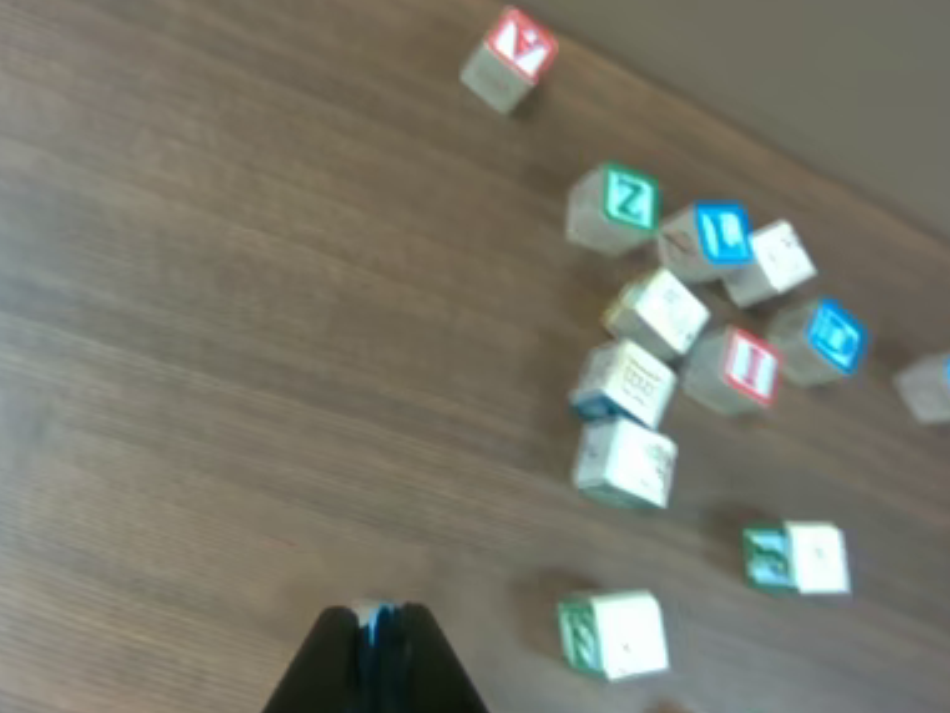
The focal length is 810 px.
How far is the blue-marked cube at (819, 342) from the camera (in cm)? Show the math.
Physical span ≈ 4.0 cm
Opposite edges: (802, 305), (837, 380)
Span in the image = √((837 - 802)² + (380 - 305)²) = 83 px
Depth = focal length · physical span / span in the image = 810 · 4.0 / 83 = 39.0 cm
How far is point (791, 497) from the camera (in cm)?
40.4
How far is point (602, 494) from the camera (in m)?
0.360
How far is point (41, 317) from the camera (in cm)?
31.1
